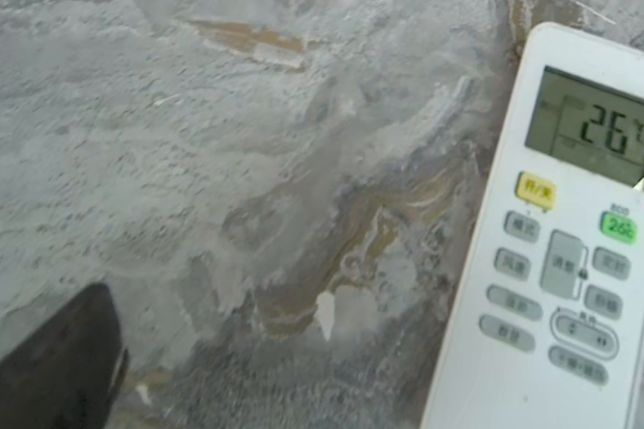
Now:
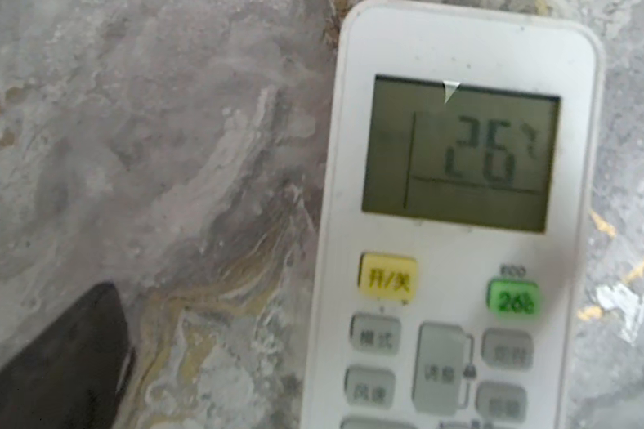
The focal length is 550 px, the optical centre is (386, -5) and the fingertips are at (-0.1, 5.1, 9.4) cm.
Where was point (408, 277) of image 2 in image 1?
[550, 192]
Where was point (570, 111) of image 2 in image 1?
out of view
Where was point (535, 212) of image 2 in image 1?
[638, 176]
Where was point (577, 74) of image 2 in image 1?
out of view
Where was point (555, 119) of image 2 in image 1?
out of view
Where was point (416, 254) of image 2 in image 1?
[556, 181]
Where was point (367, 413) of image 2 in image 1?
[507, 283]
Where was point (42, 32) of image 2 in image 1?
[338, 13]
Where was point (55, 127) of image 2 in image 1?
[331, 68]
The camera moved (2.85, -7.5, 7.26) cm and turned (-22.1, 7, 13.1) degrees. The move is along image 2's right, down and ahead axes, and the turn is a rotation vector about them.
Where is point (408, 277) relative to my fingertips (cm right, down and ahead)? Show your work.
In image 1: (550, 192)
Lens distortion: small
Corrected for the turn = (550, 192) rotated by (22.1, -7, -13.1) degrees = (487, -60)
Parallax in y = -60 − 277 = -337 px
Pixels from centre = -60 − (-5) = -55 px
Depth = (focal length × move down − pixels from centre × move ahead) ÷ parallax = (550 × (-7.5) − (-55) × 7.26) ÷ (-337) = (-4125 − (-399.3)) ÷ (-337) = -3725.7 ÷ (-337) = 11.1 cm
Right of the camera ≈ 0.4 cm
Down from the camera ≈ 5.3 cm
Offset = (right, down, depth) − fingertips = (0.4, 5.3, 11.1) − (-0.1, 5.1, 9.4) = (0.5, 0.2, 1.7) cm
Would closing now pinch that exact spot? maybe
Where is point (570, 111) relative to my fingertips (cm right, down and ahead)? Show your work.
In image 1: out of view, so can't triangulate
Estimated depth ≈ 11.3 cm
Right of the camera ≈ 3.8 cm
Down from the camera ≈ 2.2 cm
Offset = (right, down, depth) − fingertips = (3.8, 2.2, 11.3) − (-0.1, 5.1, 9.4) = (3.9, -2.9, 1.9) cm
Would closing now pinch that exact spot? no
